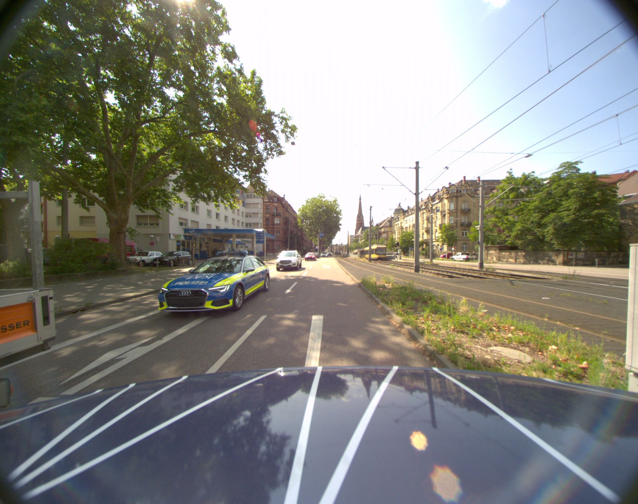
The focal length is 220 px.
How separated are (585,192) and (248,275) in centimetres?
3674

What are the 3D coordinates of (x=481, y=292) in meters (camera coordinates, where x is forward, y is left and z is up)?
(8.31, -5.96, -1.42)

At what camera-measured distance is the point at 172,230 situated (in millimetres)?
32884

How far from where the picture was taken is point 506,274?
48.5 feet

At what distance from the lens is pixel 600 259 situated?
22.6 m

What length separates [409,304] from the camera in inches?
257

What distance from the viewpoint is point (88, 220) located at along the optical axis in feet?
111

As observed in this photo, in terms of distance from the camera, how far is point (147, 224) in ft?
107

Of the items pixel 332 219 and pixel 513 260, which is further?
pixel 332 219

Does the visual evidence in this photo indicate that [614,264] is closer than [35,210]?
Yes

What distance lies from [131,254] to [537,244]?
151 ft

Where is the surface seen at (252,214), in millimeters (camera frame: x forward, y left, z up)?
(63581, 19253, 11442)

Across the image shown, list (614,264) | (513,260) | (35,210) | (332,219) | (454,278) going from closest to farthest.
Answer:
(454,278) → (614,264) → (513,260) → (35,210) → (332,219)

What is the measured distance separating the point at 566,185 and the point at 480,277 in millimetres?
23843

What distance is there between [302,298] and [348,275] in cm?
658

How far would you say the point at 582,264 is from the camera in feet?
83.4

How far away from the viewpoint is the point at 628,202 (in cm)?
2487

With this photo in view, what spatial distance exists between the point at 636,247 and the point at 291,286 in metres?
38.3

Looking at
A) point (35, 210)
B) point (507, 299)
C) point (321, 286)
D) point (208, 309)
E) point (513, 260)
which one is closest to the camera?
point (208, 309)

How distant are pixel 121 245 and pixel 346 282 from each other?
16.2 m

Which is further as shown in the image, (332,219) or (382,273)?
(332,219)

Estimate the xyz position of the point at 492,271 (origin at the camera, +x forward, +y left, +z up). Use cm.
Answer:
(1785, -1374, -136)

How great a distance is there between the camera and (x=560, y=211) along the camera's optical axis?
26.1 metres
